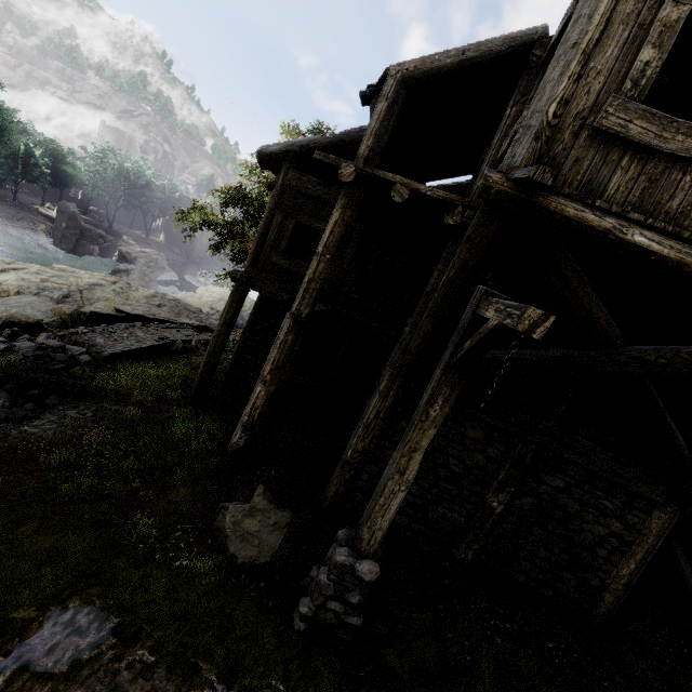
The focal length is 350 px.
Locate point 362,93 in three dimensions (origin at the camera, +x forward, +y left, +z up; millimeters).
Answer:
(6250, -303, 4561)

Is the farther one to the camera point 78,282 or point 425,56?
point 78,282

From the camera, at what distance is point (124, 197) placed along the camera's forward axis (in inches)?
2032

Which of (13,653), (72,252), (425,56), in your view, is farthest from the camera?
(72,252)

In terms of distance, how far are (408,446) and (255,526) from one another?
3162mm

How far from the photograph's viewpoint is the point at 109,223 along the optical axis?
52.2 metres

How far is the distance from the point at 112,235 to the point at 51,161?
11327 millimetres

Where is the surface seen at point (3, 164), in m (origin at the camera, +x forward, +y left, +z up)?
(37.75, 37.34, 19.76)

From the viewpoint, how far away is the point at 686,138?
334 centimetres

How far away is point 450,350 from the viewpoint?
3.84m

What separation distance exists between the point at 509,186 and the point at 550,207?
47 cm

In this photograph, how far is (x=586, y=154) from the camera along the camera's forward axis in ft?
11.7

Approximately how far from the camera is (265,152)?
8734 mm

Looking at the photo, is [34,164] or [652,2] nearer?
[652,2]

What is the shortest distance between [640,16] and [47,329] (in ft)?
59.6

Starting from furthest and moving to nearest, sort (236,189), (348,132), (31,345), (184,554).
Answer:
(236,189)
(31,345)
(348,132)
(184,554)

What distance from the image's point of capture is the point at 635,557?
586cm

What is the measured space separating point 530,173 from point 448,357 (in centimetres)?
195

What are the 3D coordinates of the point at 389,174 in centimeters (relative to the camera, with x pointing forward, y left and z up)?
(589, -75, 292)

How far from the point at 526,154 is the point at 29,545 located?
7314 millimetres

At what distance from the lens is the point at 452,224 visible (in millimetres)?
5707

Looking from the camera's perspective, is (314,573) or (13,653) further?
(314,573)

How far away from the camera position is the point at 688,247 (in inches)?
135
